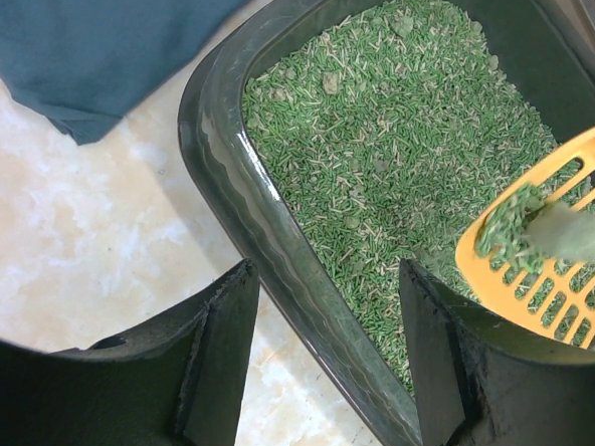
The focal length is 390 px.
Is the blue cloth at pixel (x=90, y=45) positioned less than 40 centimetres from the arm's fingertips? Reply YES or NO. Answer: YES
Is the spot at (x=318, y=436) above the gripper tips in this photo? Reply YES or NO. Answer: NO
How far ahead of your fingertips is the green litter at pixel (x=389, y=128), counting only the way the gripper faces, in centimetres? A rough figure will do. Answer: Roughly 15 centimetres
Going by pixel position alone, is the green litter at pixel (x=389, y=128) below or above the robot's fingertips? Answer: Above
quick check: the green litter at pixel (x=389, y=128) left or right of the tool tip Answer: Right
